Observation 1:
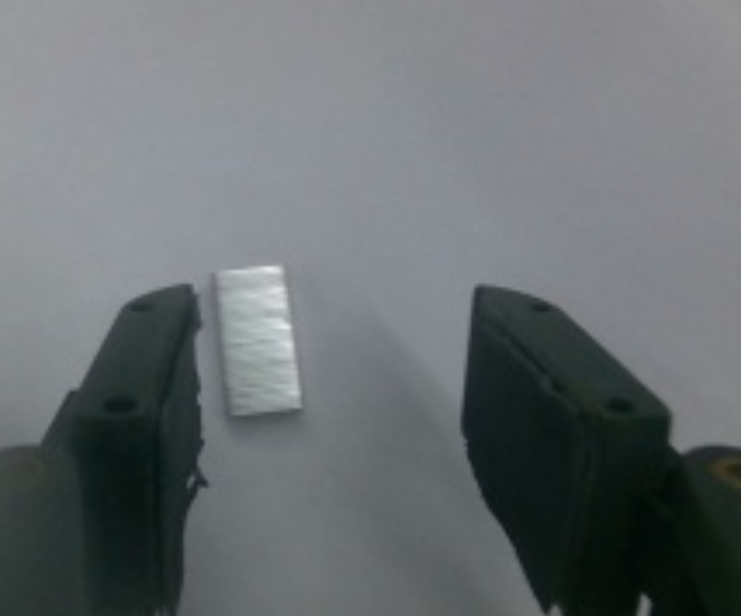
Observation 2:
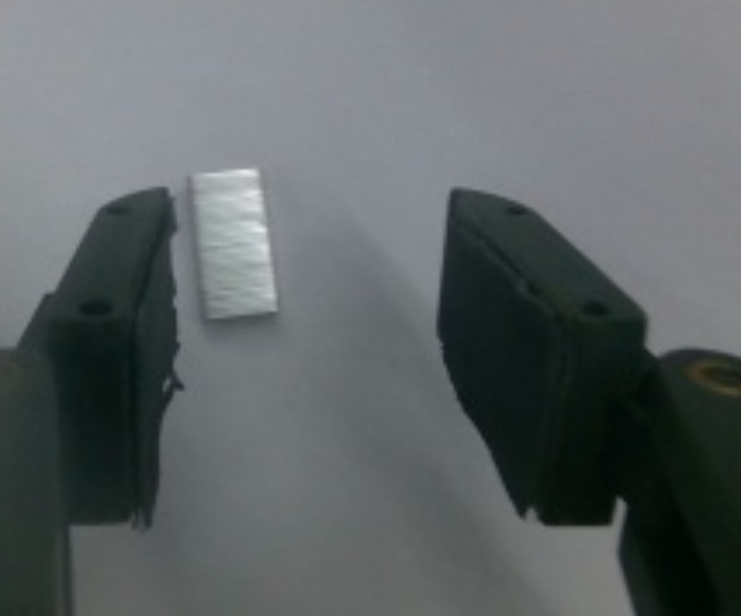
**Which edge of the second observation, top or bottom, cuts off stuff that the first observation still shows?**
top

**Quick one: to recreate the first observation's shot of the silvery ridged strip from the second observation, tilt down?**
no

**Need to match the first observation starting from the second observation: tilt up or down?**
up

